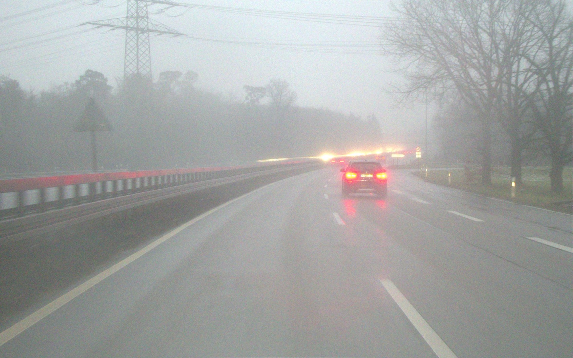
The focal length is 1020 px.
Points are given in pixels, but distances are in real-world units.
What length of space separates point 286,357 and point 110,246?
9376 mm

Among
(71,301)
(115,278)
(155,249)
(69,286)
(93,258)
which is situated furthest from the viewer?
(155,249)

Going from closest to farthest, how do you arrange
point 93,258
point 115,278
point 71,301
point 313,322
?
point 313,322
point 71,301
point 115,278
point 93,258

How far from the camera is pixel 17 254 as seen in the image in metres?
15.4

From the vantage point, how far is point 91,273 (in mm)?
13029

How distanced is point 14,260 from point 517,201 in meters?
35.6

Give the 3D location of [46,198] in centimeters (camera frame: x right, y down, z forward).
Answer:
(-384, 37, 1647)

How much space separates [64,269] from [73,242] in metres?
4.06

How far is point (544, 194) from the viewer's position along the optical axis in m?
47.1

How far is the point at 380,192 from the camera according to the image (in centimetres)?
4283

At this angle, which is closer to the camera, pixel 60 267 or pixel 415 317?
pixel 415 317

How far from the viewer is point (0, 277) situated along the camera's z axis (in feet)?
40.1

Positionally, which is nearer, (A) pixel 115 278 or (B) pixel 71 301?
(B) pixel 71 301

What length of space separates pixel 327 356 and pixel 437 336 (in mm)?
1450

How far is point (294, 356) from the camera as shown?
8096mm

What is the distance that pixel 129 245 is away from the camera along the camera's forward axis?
1745 centimetres

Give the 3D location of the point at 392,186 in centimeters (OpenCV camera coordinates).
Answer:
(451, 46, 4266)

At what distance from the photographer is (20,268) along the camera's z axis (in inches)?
525

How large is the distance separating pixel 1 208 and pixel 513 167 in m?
36.7

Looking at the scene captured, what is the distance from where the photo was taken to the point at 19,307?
34.0 feet

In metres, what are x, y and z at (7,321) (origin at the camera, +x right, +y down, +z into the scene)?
(-2.54, 1.33, 9.38)

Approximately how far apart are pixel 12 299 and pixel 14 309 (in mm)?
522

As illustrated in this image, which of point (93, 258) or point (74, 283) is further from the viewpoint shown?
point (93, 258)
